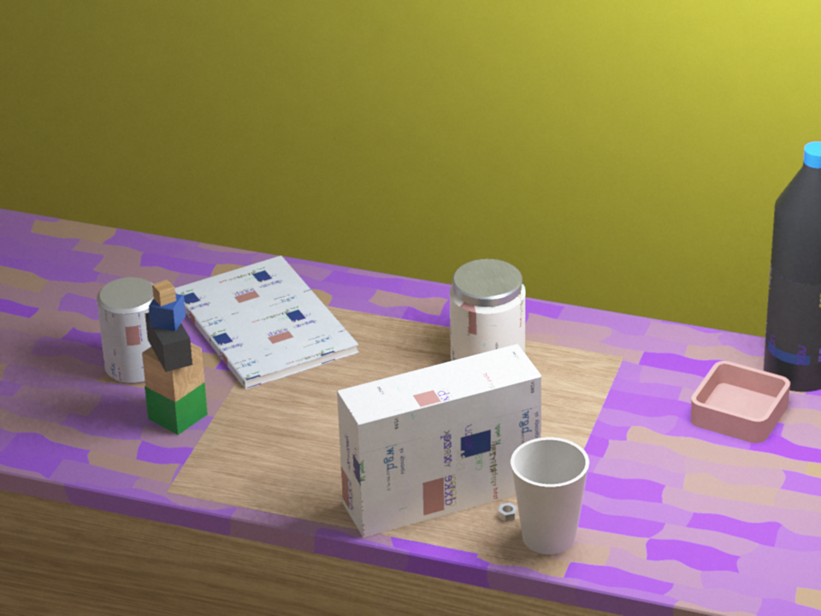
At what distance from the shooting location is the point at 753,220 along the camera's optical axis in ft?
10.754

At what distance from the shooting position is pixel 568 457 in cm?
275.4

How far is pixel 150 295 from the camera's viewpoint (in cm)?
298.9

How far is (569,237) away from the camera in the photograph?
3387mm

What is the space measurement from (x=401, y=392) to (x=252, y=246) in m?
0.878

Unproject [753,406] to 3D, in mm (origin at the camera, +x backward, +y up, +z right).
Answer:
(-2959, -116, 403)

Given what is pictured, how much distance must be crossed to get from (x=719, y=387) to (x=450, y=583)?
32.58 inches

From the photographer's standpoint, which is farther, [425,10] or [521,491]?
[425,10]

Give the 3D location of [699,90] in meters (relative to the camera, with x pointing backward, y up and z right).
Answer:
(-3.194, 0.276, 0.367)

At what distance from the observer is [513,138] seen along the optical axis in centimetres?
332.6

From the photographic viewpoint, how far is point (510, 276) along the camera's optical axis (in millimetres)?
2978

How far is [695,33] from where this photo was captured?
10.334 ft

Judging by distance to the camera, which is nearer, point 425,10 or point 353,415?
point 353,415

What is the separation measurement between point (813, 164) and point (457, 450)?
1.698 feet

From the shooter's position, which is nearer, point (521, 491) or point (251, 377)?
point (521, 491)

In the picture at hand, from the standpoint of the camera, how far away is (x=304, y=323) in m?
3.101

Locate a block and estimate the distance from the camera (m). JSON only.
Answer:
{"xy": [178, 410], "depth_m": 2.928}

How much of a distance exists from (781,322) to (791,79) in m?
0.365
